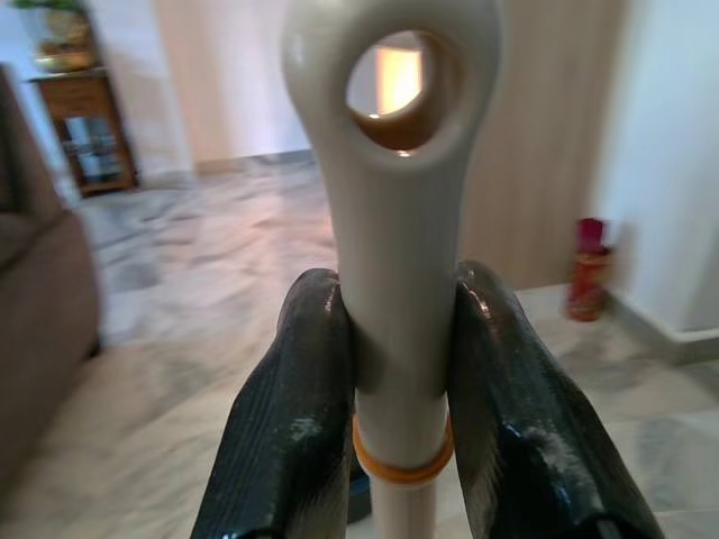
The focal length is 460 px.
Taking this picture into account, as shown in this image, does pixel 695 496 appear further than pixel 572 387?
Yes

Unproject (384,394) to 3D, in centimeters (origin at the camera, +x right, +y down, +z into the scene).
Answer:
(0.4, 2.4, 8.7)

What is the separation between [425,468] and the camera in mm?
104

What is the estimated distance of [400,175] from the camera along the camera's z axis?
0.062 metres

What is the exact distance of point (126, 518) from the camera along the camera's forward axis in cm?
95.9

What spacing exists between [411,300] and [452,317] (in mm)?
13

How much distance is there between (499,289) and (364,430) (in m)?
0.041

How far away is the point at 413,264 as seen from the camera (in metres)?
0.071

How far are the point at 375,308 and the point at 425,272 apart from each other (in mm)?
11

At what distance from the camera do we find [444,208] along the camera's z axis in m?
0.068

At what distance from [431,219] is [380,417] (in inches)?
1.78

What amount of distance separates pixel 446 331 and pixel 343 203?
31 mm

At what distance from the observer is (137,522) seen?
95.1cm

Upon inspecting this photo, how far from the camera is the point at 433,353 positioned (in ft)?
0.269

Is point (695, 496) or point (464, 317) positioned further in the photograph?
point (695, 496)

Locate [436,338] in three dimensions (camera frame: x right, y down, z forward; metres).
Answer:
(0.013, 0.012, 0.081)

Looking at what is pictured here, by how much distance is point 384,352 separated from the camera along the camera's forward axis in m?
0.080

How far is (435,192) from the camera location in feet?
0.215

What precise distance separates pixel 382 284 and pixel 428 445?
0.046m

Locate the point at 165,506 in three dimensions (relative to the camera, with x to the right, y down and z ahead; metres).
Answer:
(-0.421, 0.506, 0.972)
